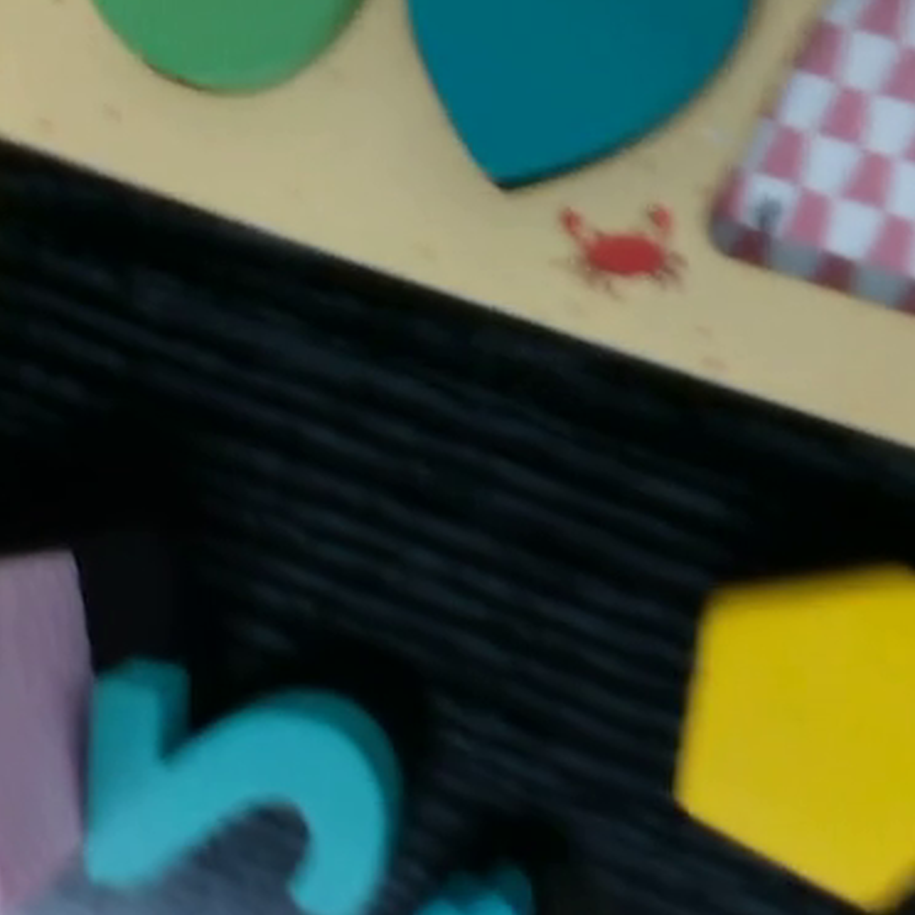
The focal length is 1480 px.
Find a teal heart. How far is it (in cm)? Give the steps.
Location: (562, 55)
Edge pixels: (429, 71), (716, 71)
Size in pixels = 716 - 429 = 287 px
Physical size: about 2.5 cm
Depth = focal length * physical size / size in pixels = 1480 * 2.5 / 287 = 12.9 cm
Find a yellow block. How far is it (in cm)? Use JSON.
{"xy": [857, 753], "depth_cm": 13.8}
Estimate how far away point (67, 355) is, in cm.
16.1
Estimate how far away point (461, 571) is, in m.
0.155
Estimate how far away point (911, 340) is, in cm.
13.3
